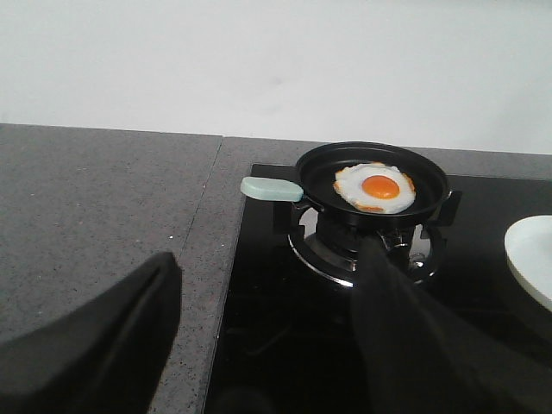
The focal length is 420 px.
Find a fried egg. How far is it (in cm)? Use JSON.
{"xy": [374, 187], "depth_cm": 46.0}
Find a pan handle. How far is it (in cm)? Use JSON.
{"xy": [263, 189], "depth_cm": 37.7}
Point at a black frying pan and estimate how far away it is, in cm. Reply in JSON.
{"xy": [316, 167], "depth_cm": 49.9}
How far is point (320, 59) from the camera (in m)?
0.662
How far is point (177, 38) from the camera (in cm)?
65.4
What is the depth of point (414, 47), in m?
0.646
